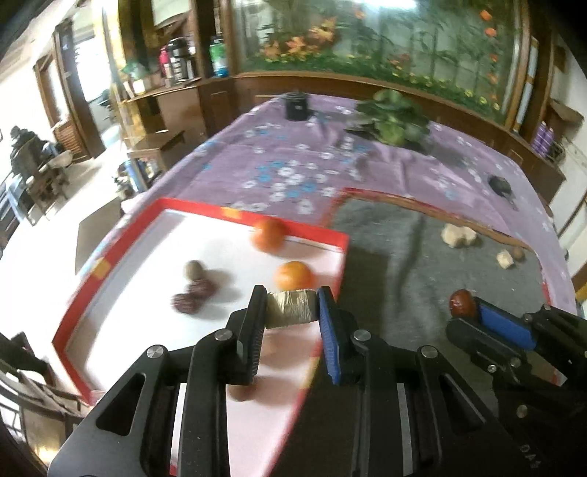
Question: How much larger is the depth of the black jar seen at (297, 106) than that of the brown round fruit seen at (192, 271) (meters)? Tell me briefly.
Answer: Looks like 0.264 m.

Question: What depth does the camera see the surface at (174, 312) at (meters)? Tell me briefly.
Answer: 0.192 m.

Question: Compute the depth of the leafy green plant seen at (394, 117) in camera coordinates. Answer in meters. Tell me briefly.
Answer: Roughly 0.363 m from the viewpoint.

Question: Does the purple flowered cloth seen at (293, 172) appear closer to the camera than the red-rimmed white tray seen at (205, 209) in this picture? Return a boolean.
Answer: false

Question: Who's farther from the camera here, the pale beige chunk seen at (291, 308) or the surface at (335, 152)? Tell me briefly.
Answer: The surface at (335, 152), it's more distant.

